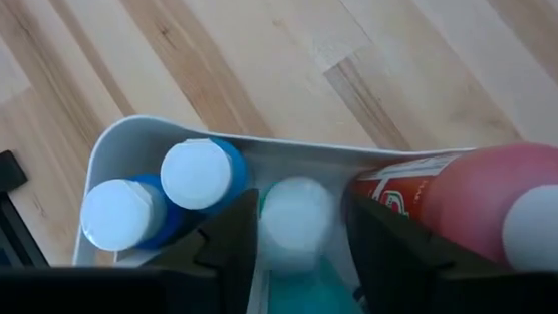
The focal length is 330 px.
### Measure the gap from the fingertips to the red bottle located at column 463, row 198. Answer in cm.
4.6

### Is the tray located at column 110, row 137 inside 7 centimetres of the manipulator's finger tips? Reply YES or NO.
NO

